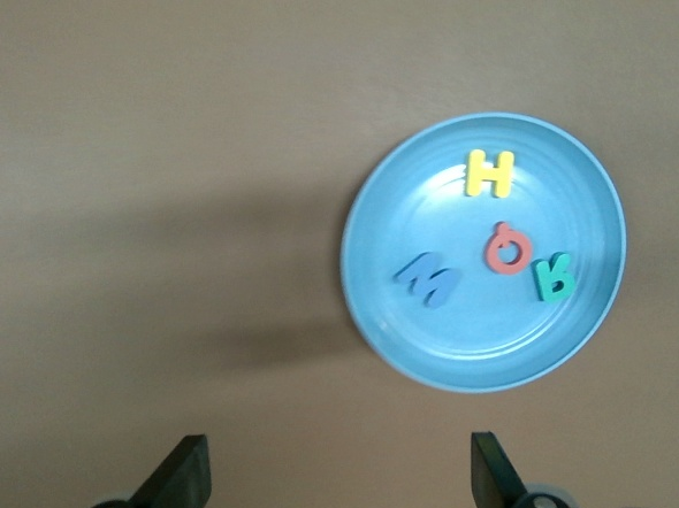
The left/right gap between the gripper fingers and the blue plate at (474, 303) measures 0.091 m to the right.
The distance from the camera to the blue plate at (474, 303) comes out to 0.336 m.
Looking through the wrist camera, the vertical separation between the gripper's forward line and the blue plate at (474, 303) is 0.020 m up.
